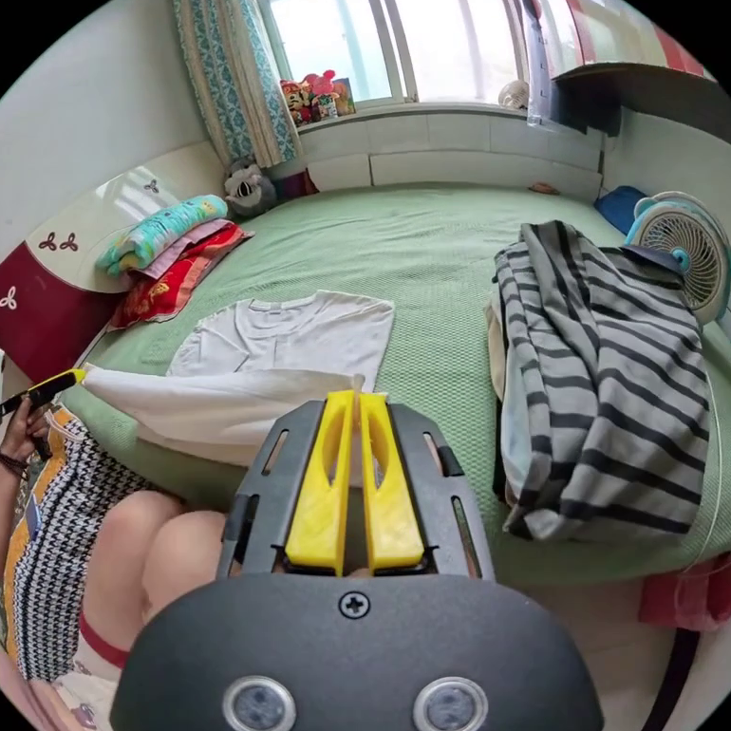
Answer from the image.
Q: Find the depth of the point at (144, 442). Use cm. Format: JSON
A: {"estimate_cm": 41.4}
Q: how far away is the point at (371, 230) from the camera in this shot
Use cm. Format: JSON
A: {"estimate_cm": 84.3}
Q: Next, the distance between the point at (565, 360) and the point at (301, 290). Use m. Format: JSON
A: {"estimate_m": 0.557}
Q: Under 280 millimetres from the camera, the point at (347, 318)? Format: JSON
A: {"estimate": false}
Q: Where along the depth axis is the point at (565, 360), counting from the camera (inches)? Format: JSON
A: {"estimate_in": 7.3}
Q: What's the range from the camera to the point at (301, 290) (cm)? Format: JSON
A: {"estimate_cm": 61.0}
